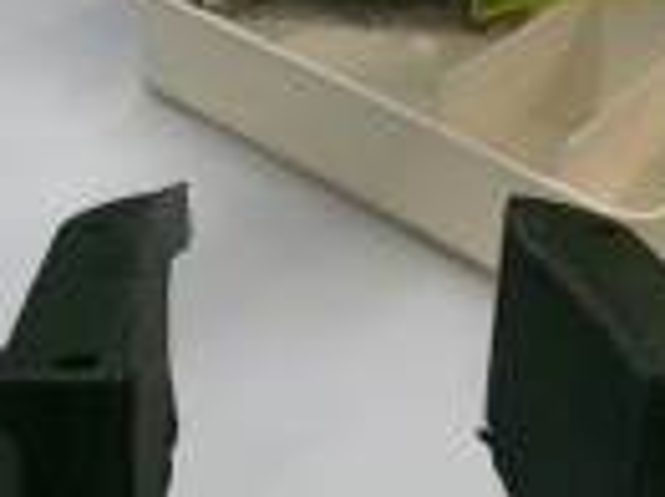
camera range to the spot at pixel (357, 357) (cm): 36
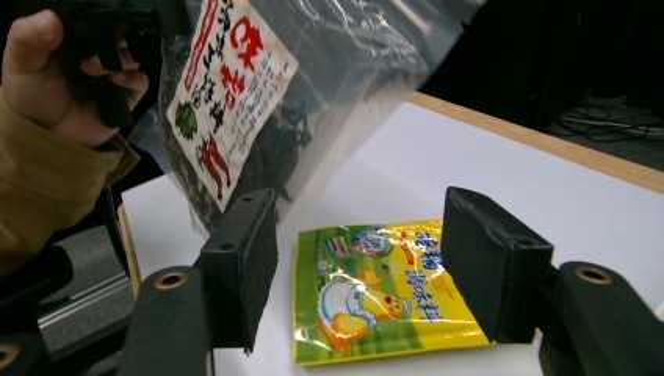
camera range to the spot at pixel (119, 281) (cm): 131
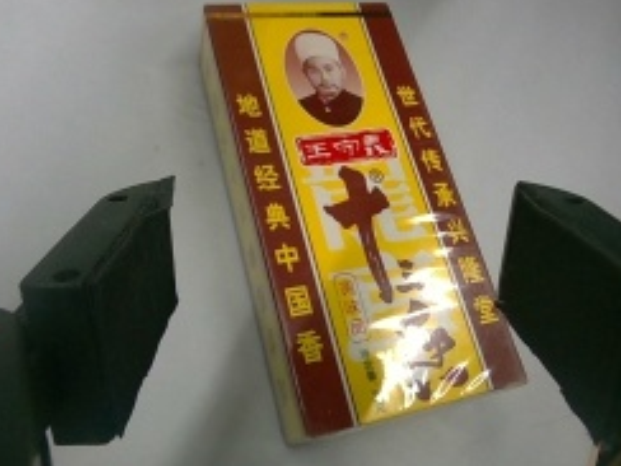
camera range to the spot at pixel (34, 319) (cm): 7
